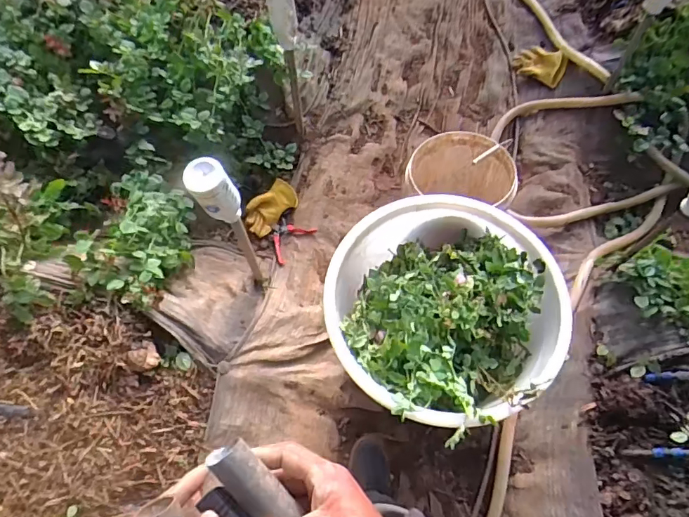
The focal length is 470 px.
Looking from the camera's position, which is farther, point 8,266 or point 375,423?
point 375,423

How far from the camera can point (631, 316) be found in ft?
3.912

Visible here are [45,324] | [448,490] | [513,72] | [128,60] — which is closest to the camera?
[45,324]

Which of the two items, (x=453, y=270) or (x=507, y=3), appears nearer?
(x=453, y=270)

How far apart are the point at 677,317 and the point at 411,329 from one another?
66.1 cm

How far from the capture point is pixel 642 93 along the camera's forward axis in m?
1.416

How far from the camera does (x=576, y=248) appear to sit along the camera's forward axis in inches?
55.81

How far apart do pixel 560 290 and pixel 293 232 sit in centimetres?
78.4

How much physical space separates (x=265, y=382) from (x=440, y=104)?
1.129 metres

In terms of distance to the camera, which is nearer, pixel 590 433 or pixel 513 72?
pixel 590 433

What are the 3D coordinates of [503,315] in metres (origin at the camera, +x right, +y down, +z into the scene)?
(0.363, 0.130, 1.071)

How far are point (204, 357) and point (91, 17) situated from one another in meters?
1.014

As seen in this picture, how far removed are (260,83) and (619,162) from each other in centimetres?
116.5

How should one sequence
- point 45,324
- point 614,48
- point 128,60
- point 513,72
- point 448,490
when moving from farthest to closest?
point 513,72
point 614,48
point 128,60
point 448,490
point 45,324

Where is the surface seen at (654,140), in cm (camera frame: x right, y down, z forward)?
(91.7, -34.7, 138.4)

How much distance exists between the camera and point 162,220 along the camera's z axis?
4.006ft

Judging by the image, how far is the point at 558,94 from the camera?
1607 millimetres

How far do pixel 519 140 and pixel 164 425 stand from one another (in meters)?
1.380

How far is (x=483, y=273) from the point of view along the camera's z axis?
3.629ft

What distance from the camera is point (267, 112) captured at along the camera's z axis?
4.998ft

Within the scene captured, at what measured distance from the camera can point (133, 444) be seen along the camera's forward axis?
1.036 m

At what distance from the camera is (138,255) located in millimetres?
1135

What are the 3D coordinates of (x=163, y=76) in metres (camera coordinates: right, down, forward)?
(-0.531, -0.534, 1.392)
